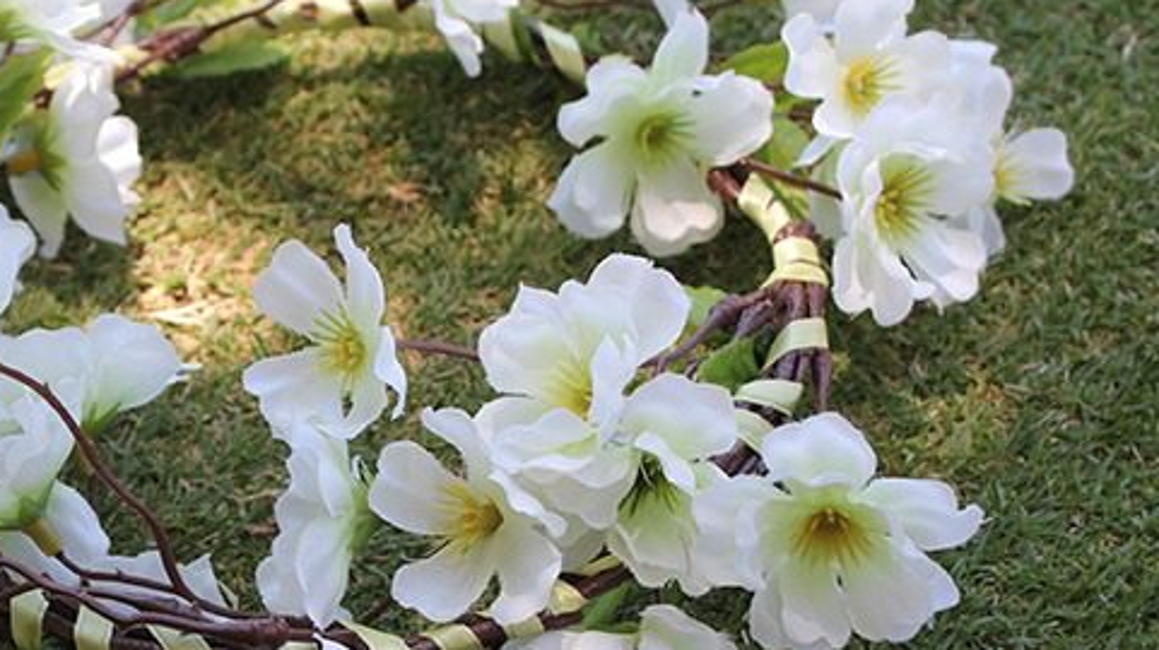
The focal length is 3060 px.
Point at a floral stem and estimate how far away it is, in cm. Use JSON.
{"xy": [107, 475], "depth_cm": 53.1}
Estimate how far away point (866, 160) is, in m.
0.565
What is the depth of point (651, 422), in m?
0.505
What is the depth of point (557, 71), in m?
0.658
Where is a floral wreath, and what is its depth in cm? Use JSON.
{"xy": [507, 485], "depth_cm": 50.5}
